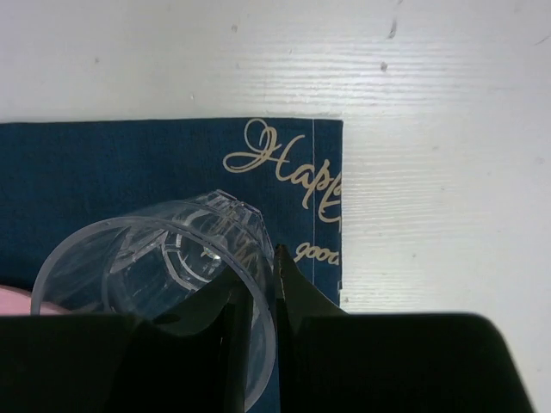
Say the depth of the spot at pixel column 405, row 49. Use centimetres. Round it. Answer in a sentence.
The camera is 19 centimetres from the spot at pixel column 405, row 49.
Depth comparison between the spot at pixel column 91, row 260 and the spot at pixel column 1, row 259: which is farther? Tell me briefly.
Looks like the spot at pixel column 1, row 259.
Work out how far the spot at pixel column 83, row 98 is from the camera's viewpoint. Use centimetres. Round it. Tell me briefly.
Roughly 20 centimetres.
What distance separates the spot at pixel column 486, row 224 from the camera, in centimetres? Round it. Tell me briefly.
Somewhere near 21 centimetres.
